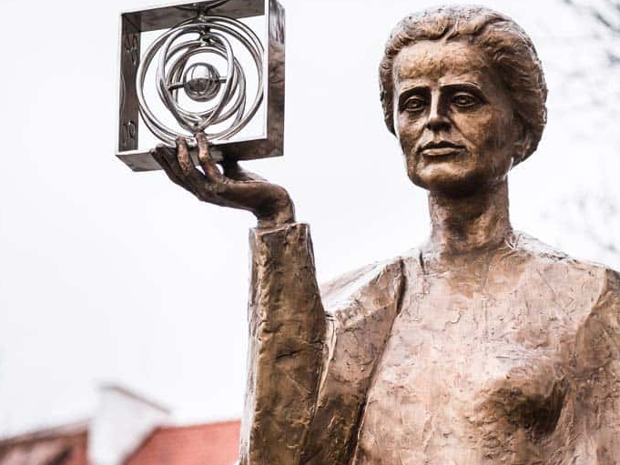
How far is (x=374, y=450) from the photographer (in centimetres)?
533

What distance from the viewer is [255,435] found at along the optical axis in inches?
206

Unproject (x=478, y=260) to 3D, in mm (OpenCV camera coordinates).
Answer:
(552, 92, 5664)

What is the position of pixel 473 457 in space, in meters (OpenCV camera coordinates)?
(0.49, 0.67, 5.16)

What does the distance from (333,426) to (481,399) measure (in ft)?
1.55

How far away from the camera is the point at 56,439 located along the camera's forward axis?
30118mm

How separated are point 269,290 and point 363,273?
663 mm

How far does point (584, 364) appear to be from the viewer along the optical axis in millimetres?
5335

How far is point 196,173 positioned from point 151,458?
80.6 ft

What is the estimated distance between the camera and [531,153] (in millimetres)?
5792

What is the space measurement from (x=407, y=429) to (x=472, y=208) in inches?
32.3

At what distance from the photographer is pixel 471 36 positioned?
553 centimetres

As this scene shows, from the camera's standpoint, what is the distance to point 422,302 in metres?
5.63

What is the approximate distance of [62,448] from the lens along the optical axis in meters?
30.2

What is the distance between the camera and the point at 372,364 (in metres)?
5.49

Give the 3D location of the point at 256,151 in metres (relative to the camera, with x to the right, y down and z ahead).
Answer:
(-0.16, -0.24, 5.16)

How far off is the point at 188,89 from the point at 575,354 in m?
1.44

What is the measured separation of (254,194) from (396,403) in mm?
796
